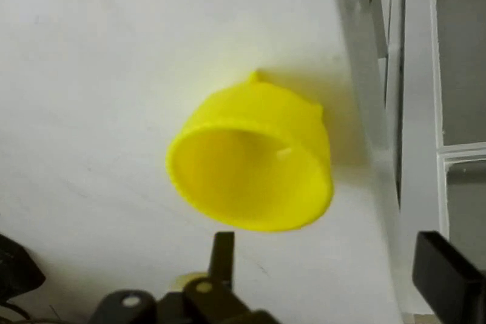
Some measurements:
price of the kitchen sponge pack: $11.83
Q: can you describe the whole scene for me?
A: a bright yellow cup-like bowl lies tipped on a pale, whitish surface with its open side facing the camera. black gripper parts poke in along the bottom of the view. on the right there's a light-coloured frame with some grey panels.
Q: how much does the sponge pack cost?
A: $11.83
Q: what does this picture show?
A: a yellow bowl-shaped object on a white surface, with black gripper parts near the bottom edge.
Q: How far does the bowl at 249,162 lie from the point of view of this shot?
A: 17.9 centimeters
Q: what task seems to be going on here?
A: it looks like a gripper is getting ready to pick something up.
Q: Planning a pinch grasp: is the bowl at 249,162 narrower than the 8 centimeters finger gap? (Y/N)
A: Y
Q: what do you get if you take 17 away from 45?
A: 28
